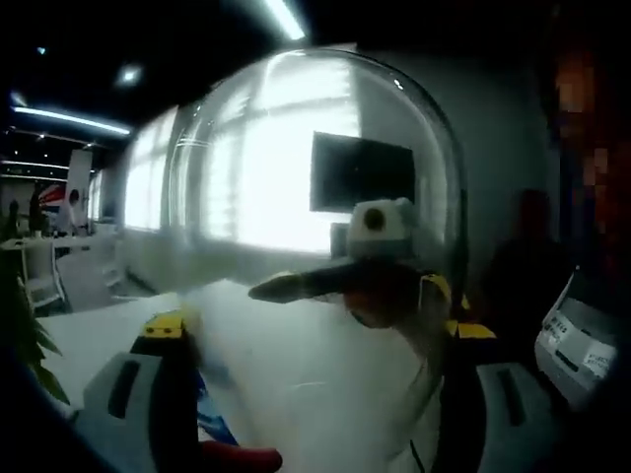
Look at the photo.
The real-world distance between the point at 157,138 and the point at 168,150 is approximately 0.52 metres.
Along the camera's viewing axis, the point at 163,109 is 2.12 metres out.
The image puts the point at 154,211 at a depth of 2.10 metres.
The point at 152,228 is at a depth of 2.12 metres.
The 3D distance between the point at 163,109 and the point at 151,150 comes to 0.67 metres.
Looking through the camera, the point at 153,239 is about 2.12 metres away.
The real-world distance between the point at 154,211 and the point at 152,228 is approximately 0.23 metres.
